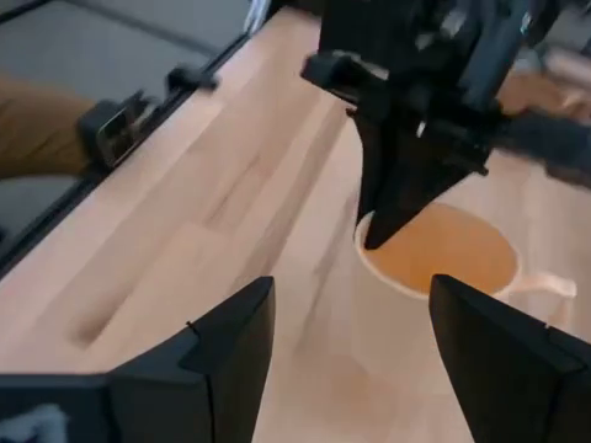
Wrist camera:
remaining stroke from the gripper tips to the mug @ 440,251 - 13.1 centimeters.
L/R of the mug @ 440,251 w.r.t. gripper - Right.
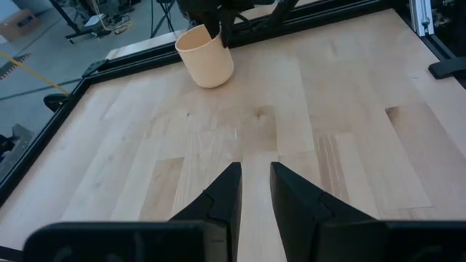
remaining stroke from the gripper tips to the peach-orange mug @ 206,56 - 31.5 centimeters.
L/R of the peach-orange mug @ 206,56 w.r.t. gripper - Left.
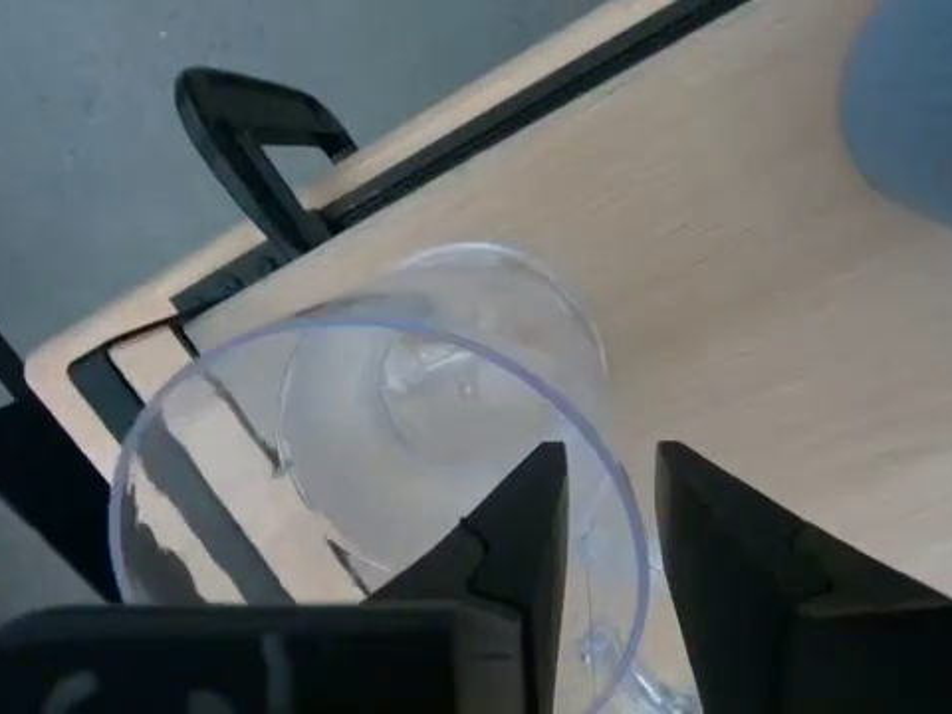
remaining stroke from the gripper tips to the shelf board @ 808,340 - 4.6 centimeters.
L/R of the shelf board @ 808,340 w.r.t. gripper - Right.
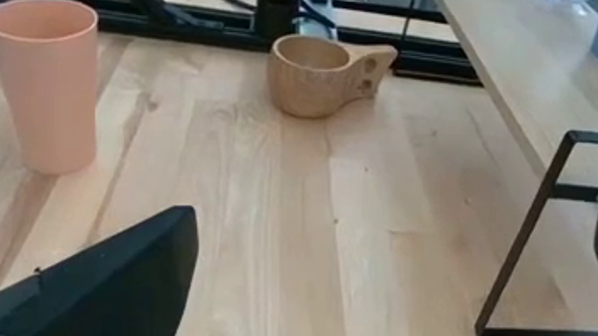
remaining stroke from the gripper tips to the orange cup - 29.9 centimeters.
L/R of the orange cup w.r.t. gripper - Left.
